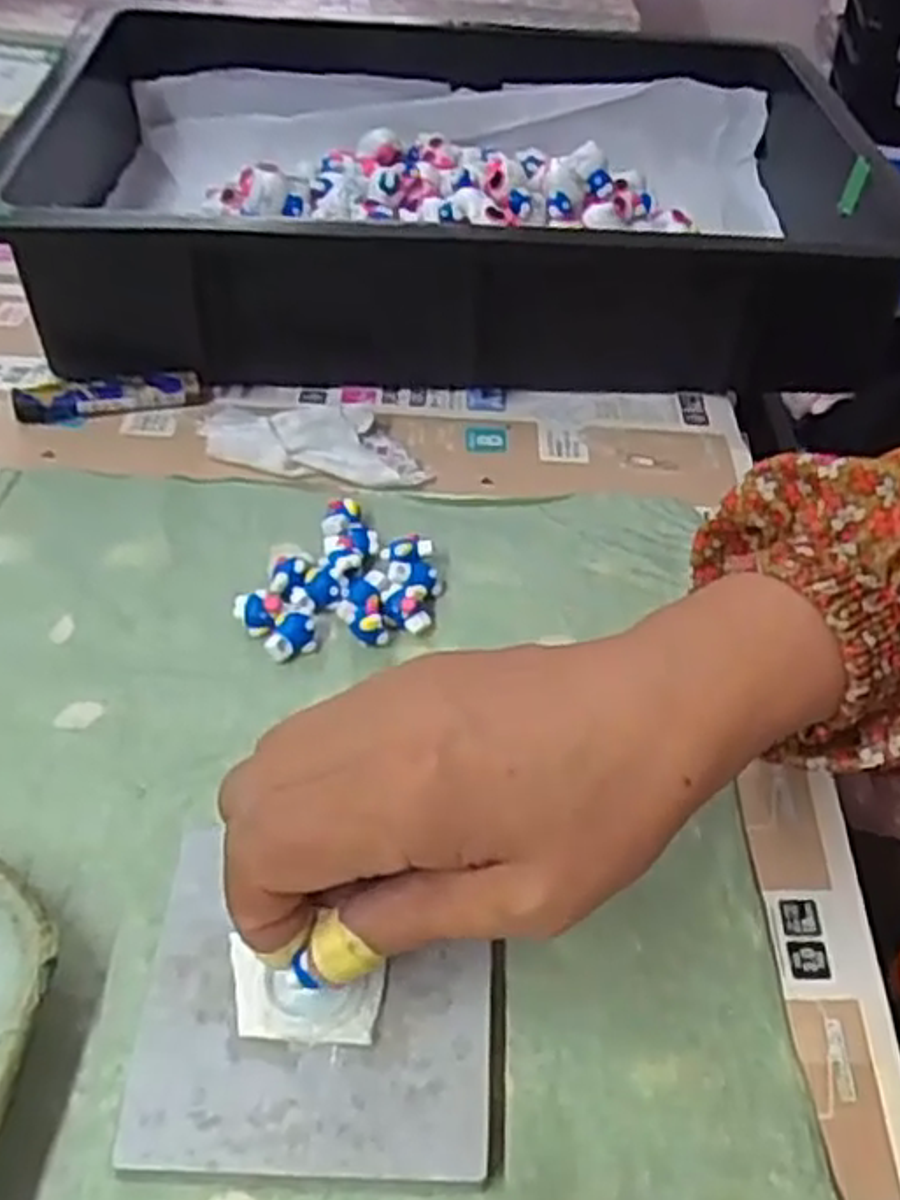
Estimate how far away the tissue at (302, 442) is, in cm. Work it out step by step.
Edge pixels: (204, 441), (430, 474)
Real size ≈ 10.1 cm
Size in the image = √((430 - 204)² + (474 - 441)²) = 228 px
Focal length ≈ 1110 px
Depth = focal length · real size / size in the image = 1110 · 10.1 / 228 = 49.2 cm
